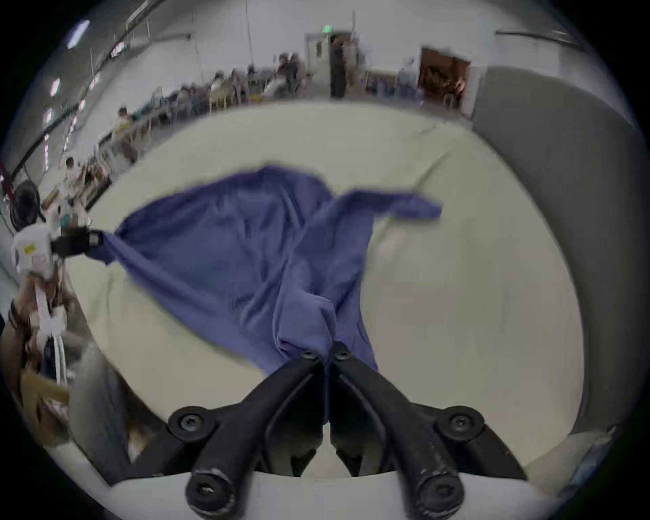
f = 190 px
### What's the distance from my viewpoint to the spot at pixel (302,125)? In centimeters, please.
Approx. 61.7 cm.

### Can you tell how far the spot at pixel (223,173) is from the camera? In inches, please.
Approx. 16.6 in.

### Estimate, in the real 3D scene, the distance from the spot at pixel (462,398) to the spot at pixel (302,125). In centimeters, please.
Approx. 85.9 cm.

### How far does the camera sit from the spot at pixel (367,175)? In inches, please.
Approx. 15.3 in.

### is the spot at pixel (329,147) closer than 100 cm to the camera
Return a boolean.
True

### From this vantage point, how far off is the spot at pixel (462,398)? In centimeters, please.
Approx. 14.8 cm.

